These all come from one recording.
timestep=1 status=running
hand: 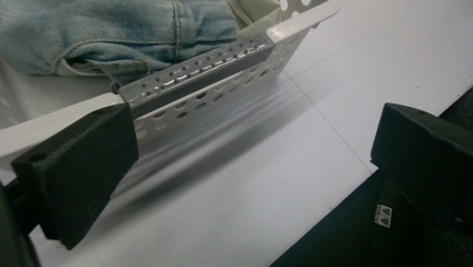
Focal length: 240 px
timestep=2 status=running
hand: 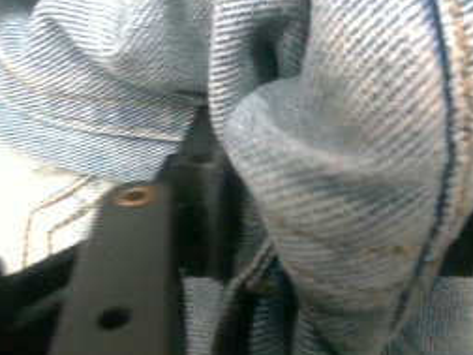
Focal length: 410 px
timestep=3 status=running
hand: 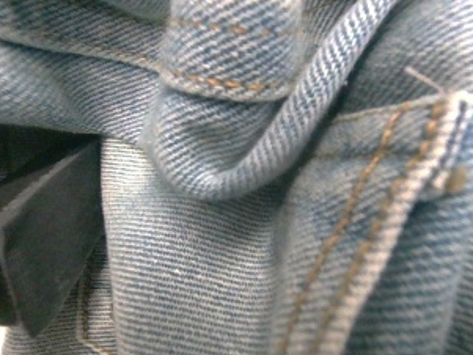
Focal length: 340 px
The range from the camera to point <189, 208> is 8cm.
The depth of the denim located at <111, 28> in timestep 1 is 12cm.
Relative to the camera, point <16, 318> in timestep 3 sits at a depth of 7cm.
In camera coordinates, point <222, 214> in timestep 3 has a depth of 8cm.
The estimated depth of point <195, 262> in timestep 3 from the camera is 8cm.
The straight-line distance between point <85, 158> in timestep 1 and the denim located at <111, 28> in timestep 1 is 9cm.
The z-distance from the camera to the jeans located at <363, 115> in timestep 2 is 6cm.
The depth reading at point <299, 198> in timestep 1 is 18cm.
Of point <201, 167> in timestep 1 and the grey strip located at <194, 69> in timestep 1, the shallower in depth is the grey strip located at <194, 69> in timestep 1.
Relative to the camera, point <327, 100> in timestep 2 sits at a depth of 6cm.
